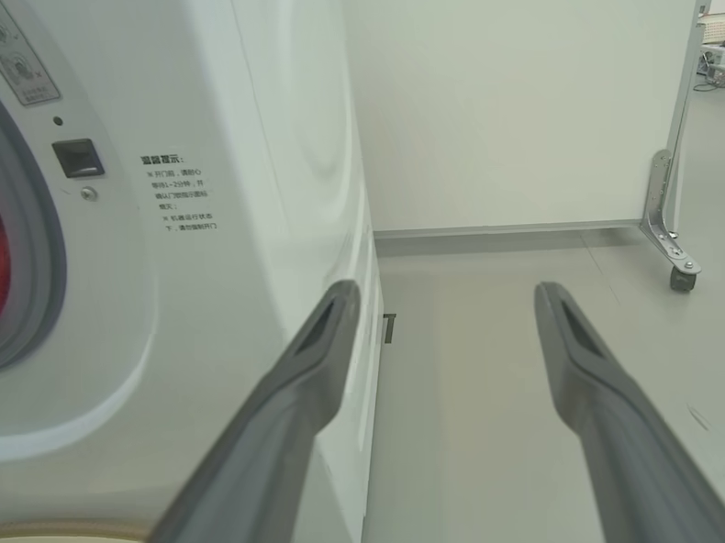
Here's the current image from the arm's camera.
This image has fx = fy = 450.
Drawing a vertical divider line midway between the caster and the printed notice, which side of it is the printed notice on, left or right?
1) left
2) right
1) left
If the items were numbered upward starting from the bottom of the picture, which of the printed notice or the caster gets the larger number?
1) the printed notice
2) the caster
1) the printed notice
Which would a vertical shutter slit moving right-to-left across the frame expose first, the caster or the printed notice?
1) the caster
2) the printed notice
1) the caster
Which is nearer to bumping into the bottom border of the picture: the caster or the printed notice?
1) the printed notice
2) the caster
2) the caster
